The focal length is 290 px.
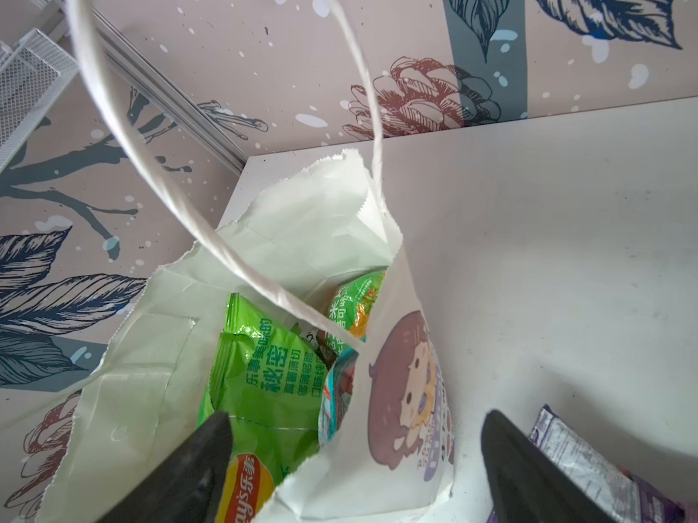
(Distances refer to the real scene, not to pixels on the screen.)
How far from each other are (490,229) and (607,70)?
8.58 inches

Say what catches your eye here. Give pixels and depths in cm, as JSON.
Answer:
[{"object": "large green chip bag", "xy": [265, 376], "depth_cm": 22.6}]

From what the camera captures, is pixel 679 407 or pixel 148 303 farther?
pixel 679 407

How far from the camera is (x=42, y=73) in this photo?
1.393 ft

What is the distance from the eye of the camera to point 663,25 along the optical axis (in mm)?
287

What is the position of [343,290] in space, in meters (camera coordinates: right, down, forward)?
(-0.005, 0.026, 0.284)

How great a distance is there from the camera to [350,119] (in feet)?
1.748

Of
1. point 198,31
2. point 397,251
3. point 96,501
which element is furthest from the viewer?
point 198,31

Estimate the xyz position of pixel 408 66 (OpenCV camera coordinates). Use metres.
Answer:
(0.087, -0.262, 0.415)

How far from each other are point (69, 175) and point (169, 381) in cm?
51.4

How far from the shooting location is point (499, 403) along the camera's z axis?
0.971 feet

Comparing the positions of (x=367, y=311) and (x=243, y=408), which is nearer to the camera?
(x=243, y=408)

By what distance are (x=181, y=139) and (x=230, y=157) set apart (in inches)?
4.33

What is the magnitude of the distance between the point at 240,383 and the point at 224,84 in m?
0.548

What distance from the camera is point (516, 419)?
284mm

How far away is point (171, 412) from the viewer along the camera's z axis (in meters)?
0.217

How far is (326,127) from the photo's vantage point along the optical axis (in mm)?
570

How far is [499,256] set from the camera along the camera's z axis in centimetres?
34.9
